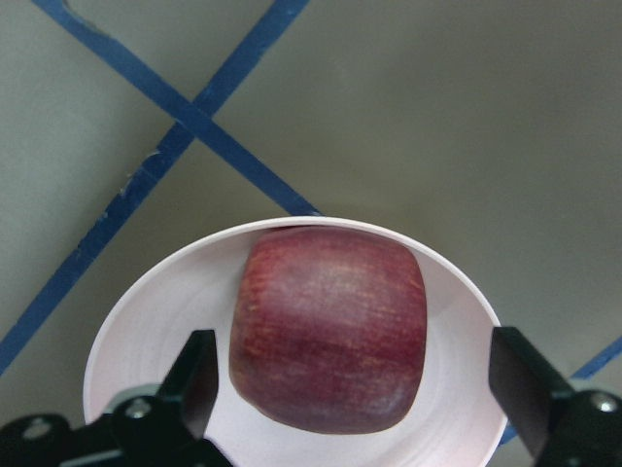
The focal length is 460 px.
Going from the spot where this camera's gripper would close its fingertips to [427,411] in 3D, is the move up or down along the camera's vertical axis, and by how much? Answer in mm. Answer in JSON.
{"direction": "down", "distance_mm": 57}

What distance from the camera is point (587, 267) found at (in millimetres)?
226

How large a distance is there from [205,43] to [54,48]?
58 millimetres

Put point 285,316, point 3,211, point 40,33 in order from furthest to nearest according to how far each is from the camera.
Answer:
point 3,211, point 40,33, point 285,316

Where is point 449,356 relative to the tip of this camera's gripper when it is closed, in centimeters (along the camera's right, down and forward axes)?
(5.3, 2.3, 6.7)

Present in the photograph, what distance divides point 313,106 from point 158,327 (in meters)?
0.119

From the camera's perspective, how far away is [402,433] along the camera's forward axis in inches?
9.83

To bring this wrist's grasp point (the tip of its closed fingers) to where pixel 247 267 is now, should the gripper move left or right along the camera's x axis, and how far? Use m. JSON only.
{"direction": "left", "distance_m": 0.036}

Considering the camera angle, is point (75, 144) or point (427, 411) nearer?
point (75, 144)

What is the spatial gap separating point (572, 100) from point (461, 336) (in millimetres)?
116

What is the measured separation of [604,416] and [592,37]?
161 millimetres

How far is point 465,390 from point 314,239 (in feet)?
0.427

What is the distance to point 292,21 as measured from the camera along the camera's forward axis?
0.178 metres

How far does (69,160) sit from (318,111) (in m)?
0.107

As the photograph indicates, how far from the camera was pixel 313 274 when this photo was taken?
0.475 feet

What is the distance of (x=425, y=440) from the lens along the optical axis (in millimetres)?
246

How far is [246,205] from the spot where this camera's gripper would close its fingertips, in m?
0.080

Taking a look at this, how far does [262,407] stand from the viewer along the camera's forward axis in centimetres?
15.2

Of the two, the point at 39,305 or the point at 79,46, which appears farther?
the point at 39,305

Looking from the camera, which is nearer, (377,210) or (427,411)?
(377,210)

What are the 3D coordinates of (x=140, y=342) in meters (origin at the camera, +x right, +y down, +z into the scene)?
(-0.080, 0.050, 0.204)

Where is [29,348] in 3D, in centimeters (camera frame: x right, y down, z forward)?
(-14.2, 5.7, 22.2)

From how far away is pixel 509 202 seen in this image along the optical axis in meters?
0.211

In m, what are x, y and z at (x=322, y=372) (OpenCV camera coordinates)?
(0.001, 0.043, 0.140)

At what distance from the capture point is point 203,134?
191 millimetres

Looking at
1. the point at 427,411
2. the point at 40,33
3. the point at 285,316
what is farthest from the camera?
the point at 427,411

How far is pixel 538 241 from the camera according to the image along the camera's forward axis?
0.219 m
